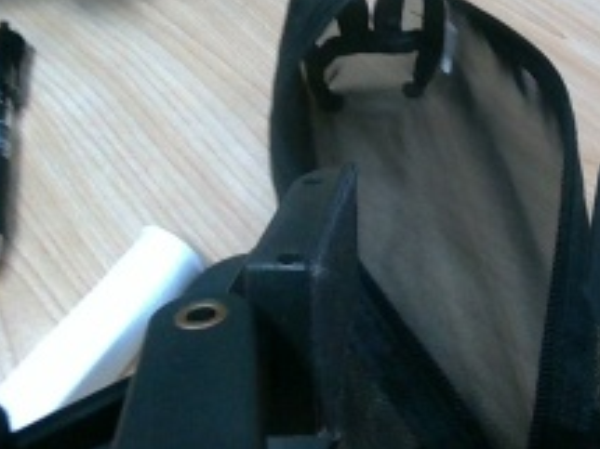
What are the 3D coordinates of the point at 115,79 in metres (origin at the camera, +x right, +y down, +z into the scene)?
(-0.085, -0.069, 0.304)

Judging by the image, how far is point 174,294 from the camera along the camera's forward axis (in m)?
0.23

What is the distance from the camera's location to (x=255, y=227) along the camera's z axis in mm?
248

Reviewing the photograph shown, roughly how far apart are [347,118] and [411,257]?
0.259ft

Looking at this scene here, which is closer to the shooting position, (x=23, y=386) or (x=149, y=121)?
(x=23, y=386)

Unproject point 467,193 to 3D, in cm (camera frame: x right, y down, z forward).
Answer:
(7.1, -1.3, 24.8)

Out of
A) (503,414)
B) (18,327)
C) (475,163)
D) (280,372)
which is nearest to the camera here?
(280,372)

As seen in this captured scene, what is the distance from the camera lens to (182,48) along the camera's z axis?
31.5cm

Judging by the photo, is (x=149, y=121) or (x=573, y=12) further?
(x=573, y=12)

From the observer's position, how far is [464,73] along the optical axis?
25.4cm

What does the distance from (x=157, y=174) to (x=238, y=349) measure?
0.21 metres

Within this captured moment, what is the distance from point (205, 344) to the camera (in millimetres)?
67

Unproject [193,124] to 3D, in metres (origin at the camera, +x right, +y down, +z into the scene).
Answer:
(-0.046, -0.046, 0.284)

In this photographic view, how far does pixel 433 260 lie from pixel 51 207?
0.15 meters

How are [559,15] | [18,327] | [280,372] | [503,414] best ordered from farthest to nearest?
1. [559,15]
2. [18,327]
3. [503,414]
4. [280,372]

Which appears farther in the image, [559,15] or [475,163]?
[559,15]

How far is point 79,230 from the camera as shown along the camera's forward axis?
0.25 m

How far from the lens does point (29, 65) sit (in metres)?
0.31

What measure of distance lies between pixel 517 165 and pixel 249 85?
0.435 feet

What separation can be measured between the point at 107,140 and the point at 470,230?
6.32 inches

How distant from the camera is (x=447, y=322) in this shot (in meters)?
0.22

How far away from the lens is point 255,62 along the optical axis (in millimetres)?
307

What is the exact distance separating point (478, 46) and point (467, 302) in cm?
9.9
